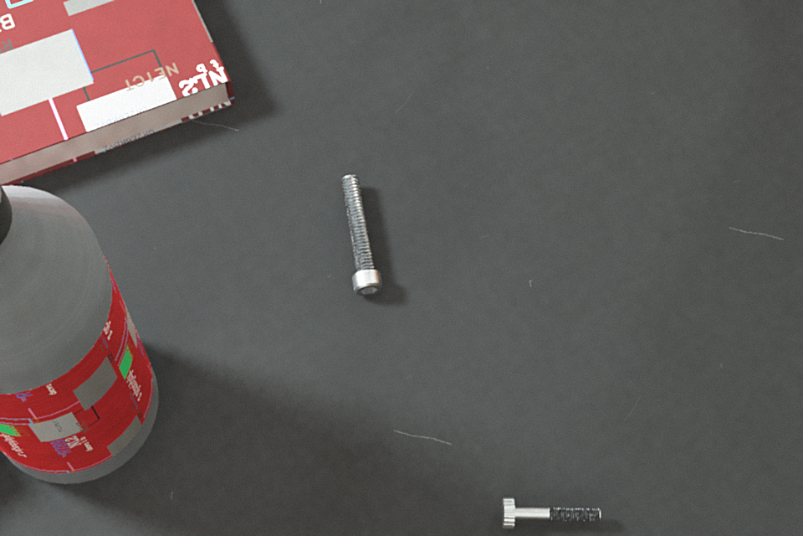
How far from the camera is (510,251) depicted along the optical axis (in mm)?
582

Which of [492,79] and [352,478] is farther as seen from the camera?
[492,79]

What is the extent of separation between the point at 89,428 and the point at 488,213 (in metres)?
0.200

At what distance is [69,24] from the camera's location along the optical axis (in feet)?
1.982

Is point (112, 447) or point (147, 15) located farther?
point (147, 15)

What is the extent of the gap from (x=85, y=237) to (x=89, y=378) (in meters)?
0.052

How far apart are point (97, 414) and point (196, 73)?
0.587 feet

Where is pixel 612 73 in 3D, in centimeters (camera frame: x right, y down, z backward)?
(9.9, -9.1, -62.2)

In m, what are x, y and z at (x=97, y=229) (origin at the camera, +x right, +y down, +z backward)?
(-0.133, -0.017, -0.583)

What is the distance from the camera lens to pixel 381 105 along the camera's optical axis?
0.612 m

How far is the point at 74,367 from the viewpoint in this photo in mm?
444

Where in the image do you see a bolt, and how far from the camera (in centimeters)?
(544, 513), 52.4 centimeters

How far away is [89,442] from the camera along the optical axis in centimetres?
49.9

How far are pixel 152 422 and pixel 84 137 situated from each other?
0.134 metres

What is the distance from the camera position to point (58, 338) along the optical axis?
1.396 ft

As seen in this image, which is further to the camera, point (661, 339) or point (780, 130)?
point (780, 130)

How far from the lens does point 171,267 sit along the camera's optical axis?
1.889 feet

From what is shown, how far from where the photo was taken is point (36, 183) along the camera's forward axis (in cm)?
59.2
